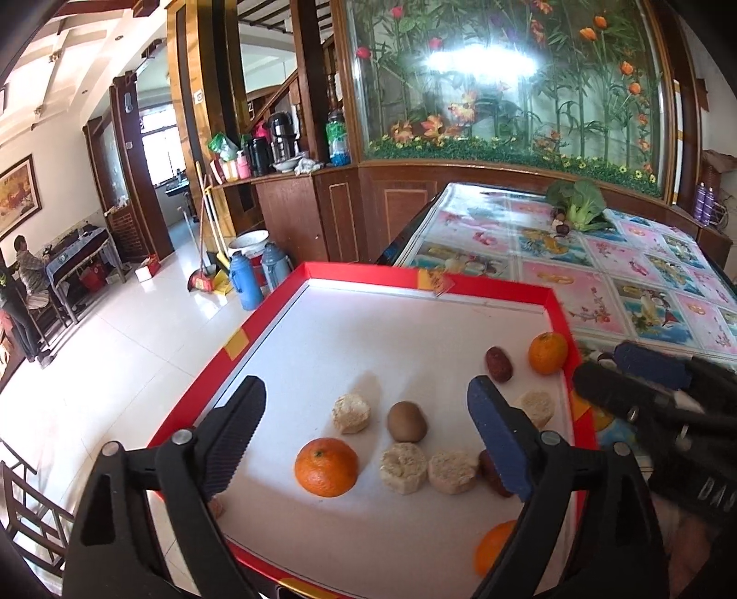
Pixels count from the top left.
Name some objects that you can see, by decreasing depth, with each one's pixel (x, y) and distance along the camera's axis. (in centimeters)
red dustpan: [201, 279]; 183.1 cm
white bucket: [252, 244]; 160.4 cm
gray thermos: [277, 266]; 149.5 cm
blue thermos: [242, 276]; 146.8 cm
pink bottle: [242, 167]; 138.3 cm
green leafy vegetable: [582, 202]; 37.9 cm
red and white tray: [330, 331]; 23.8 cm
dried red date: [500, 367]; 17.1 cm
beige round cookie: [351, 413]; 15.4 cm
beige round cookie: [539, 406]; 12.9 cm
beige round cookie: [403, 468]; 12.3 cm
dried red date: [488, 470]; 11.7 cm
beige round cookie: [450, 472]; 11.5 cm

